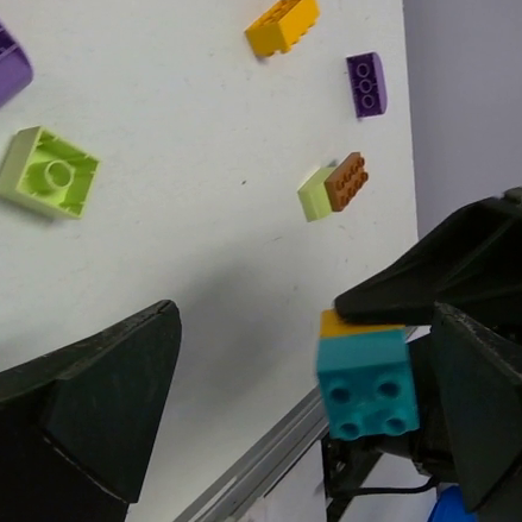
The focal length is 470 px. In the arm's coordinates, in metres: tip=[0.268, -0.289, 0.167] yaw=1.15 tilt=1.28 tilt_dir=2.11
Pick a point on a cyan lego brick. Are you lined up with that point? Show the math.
Cyan lego brick: pixel (362, 369)
Where the gripper would land, going straight down: (30, 297)
Error right in the image ≈ 0.015 m
Error up in the image ≈ -0.019 m
Image right, in the arm's axes = (cos(yaw), sin(yaw)) = (cos(1.15), sin(1.15)) = (0.408, 0.913)
Image up, in the arm's axes = (-sin(yaw), cos(yaw)) = (-0.913, 0.408)
Move = error right × image right + error up × image up = 0.015 × (0.408, 0.913) + (-0.019) × (-0.913, 0.408) = (0.023, 0.006) m
Goal = tip + move = (0.268, -0.289) + (0.023, 0.006) = (0.291, -0.283) m
Length of the move = √(0.023² + 0.006²) = 0.024 m
Lined up (within 0.02 m)? 0.024 ≥ 0.02, so no
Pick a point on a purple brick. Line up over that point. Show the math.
Purple brick: pixel (365, 65)
Where the gripper would land, going straight down: (30, 297)
Error right in the image ≈ 0.315 m
Error up in the image ≈ 0.224 m
Image right, in the arm's axes = (cos(yaw), sin(yaw)) = (cos(1.15), sin(1.15)) = (0.408, 0.913)
Image up, in the arm's axes = (-sin(yaw), cos(yaw)) = (-0.913, 0.408)
Move = error right × image right + error up × image up = 0.315 × (0.408, 0.913) + 0.224 × (-0.913, 0.408) = (-0.076, 0.379) m
Goal = tip + move = (0.268, -0.289) + (-0.076, 0.379) = (0.192, 0.090) m
Length of the move = √((-0.076)² + 0.379²) = 0.387 m
Lined up already (within 0.02 m)? 0.387 ≥ 0.02, so no
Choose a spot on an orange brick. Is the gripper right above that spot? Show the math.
Orange brick: pixel (348, 177)
Where the gripper would land, going straight down: (30, 297)
Error right in the image ≈ 0.270 m
Error up in the image ≈ 0.100 m
Image right, in the arm's axes = (cos(yaw), sin(yaw)) = (cos(1.15), sin(1.15)) = (0.408, 0.913)
Image up, in the arm's axes = (-sin(yaw), cos(yaw)) = (-0.913, 0.408)
Move = error right × image right + error up × image up = 0.270 × (0.408, 0.913) + 0.100 × (-0.913, 0.408) = (0.019, 0.287) m
Goal = tip + move = (0.268, -0.289) + (0.019, 0.287) = (0.287, -0.002) m
Length of the move = √(0.019² + 0.287²) = 0.288 m
Lined up (within 0.02 m)? 0.288 ≥ 0.02, so no
